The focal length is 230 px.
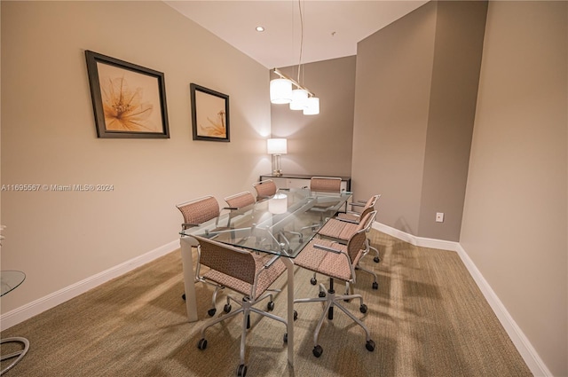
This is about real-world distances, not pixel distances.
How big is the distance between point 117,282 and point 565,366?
3.21m

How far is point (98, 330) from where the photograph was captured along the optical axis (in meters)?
1.65

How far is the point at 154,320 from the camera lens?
68.7 inches

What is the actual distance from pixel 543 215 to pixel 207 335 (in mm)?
2308

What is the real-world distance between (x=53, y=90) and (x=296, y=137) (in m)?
3.47

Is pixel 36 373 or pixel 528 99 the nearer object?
pixel 36 373

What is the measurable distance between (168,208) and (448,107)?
3.52 meters

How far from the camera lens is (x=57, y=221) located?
6.08 ft

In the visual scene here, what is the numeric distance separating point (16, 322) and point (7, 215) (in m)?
0.79

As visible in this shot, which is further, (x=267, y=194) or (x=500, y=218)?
(x=267, y=194)

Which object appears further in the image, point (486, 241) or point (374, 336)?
point (486, 241)

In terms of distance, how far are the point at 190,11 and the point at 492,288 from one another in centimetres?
414

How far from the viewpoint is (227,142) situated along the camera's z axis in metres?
3.58

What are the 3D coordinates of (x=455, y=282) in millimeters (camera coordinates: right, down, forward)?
(1674, 917, 2211)

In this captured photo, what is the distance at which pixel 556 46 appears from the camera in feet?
4.48

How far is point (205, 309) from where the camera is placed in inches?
73.5

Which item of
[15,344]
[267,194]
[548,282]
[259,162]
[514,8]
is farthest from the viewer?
[259,162]

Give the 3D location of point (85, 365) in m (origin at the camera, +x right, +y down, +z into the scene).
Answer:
(-1.21, 1.08, 1.38)

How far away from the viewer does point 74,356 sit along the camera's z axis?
145 centimetres

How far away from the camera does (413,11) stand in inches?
107

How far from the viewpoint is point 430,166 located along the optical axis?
2.78 m

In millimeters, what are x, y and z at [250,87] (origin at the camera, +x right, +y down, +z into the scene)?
(-591, -1795, 4023)

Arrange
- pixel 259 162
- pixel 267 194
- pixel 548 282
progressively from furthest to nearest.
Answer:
pixel 259 162
pixel 267 194
pixel 548 282
